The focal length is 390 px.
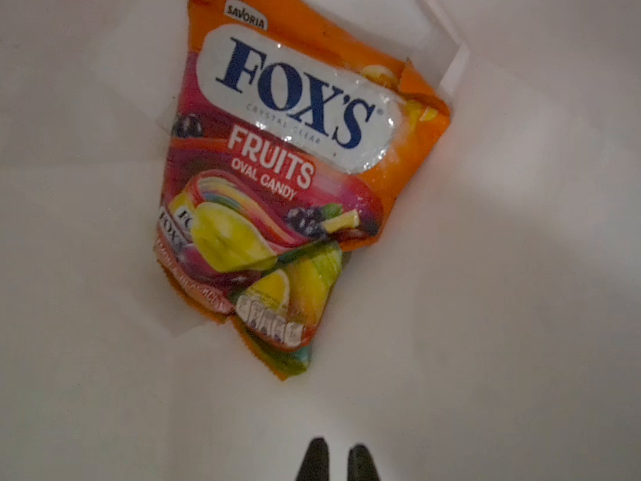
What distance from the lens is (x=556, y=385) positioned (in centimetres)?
14.4

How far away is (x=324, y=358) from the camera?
19.5 centimetres

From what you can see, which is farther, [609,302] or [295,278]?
[295,278]

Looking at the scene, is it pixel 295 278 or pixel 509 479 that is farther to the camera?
pixel 295 278

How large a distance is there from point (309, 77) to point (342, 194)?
4.8cm

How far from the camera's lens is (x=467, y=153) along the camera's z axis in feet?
0.552

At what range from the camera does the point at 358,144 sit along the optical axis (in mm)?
168

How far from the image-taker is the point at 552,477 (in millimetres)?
139

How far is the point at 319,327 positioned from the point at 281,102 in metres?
0.101

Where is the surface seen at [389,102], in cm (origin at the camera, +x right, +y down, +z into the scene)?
(2.8, -5.4, 16.1)

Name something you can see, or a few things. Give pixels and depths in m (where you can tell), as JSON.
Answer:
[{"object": "orange packet", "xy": [287, 144], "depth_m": 0.175}, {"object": "paper bag", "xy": [592, 248]}]

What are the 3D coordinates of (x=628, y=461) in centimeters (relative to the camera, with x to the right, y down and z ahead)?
(10.5, 7.0, 12.9)

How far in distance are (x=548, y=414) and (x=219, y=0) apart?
0.205 metres

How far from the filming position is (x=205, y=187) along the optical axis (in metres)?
0.188

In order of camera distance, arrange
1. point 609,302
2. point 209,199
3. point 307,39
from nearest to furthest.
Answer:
point 609,302 → point 307,39 → point 209,199

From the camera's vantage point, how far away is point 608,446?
0.133m

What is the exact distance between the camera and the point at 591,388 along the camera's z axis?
0.138 meters
